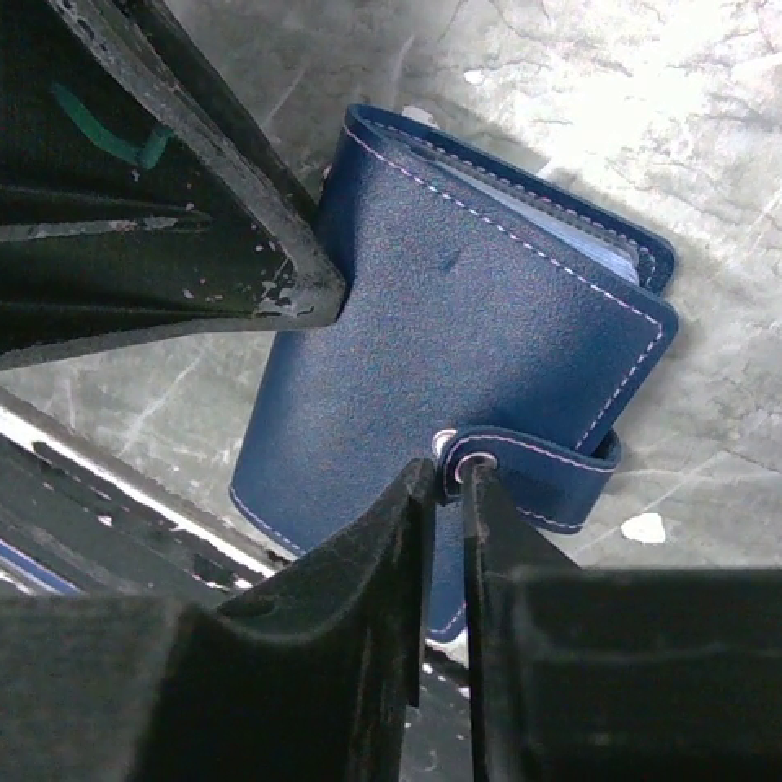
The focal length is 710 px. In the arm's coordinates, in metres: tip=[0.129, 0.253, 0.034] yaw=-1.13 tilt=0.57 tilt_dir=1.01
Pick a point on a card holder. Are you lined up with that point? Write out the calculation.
Card holder: pixel (491, 349)
Going straight down, the gripper lands at: (490, 423)
Gap right in the picture ≈ 0.007 m
Gap up in the picture ≈ 0.027 m
Picture right, in the arm's axes = (cos(yaw), sin(yaw)) = (cos(-1.13), sin(-1.13)) = (0.427, -0.904)
Picture up, in the arm's axes = (-sin(yaw), cos(yaw)) = (0.904, 0.427)
Move = gap right × picture right + gap up × picture up = 0.007 × (0.427, -0.904) + 0.027 × (0.904, 0.427) = (0.027, 0.005) m
Goal = tip + move = (0.129, 0.253) + (0.027, 0.005) = (0.156, 0.258) m
Length of the move = √(0.027² + 0.005²) = 0.027 m
Lined up (within 0.02 m)? 0.027 ≥ 0.02, so no
